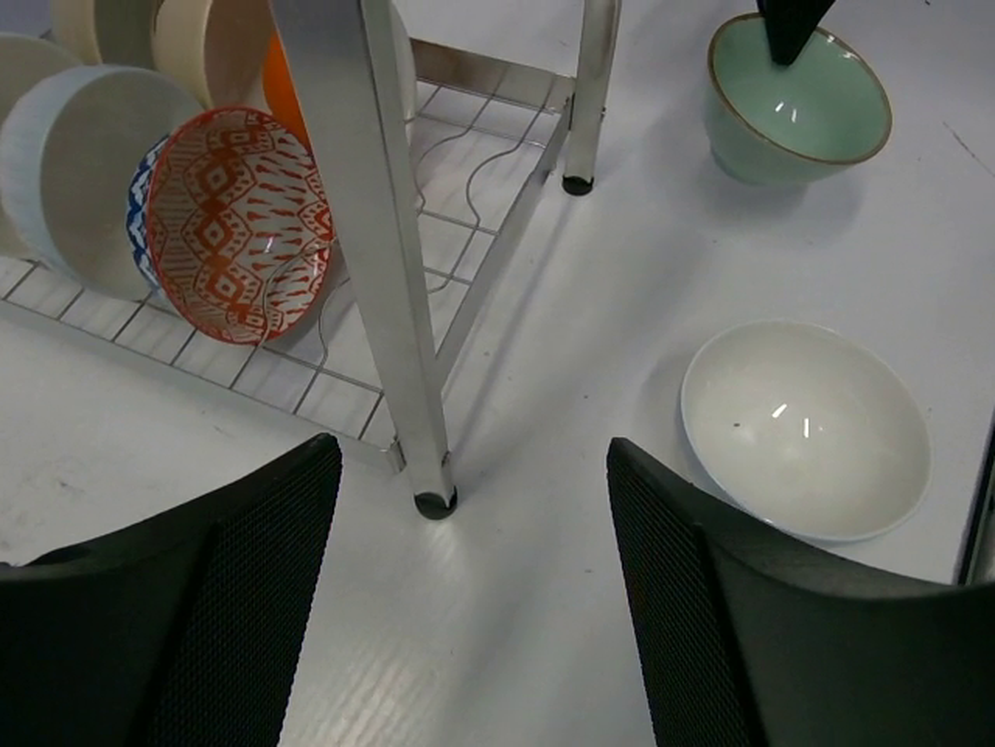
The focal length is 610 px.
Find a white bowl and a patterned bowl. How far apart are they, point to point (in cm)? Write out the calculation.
White bowl: at (78, 133), depth ≈ 27.6 cm
Patterned bowl: at (240, 218), depth ≈ 35.0 cm
Gap across the image ≈ 4.8 cm
Depth gap = 35.0 − 27.6 = 7.4 cm
Distance = √(gap across the image² + depth gap²) = √(4.8² + 7.4²) = 8.8 cm
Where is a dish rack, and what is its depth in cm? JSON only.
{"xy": [432, 213], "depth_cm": 43.5}
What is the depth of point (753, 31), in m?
0.384
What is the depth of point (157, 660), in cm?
7.1
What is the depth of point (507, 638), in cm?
30.1
